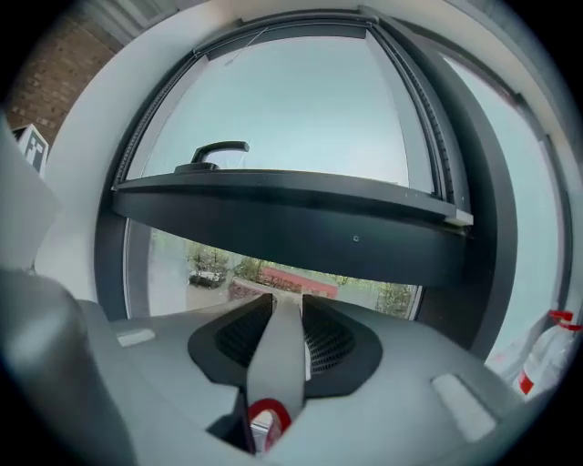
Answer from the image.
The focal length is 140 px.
In this image, the depth of pixel (223, 118) is roughly 26.8 cm.
The range from the camera to pixel (311, 308) is 9.4 cm.
The distance between the lens and pixel (190, 202) is 18.5 cm.
The range from the camera to pixel (173, 187) is 18.7 cm.
The scene depth at pixel (176, 199) is 19.3 cm.
In the real scene, pixel (190, 202) and pixel (173, 187) are separated by 5.3 cm, point to point.
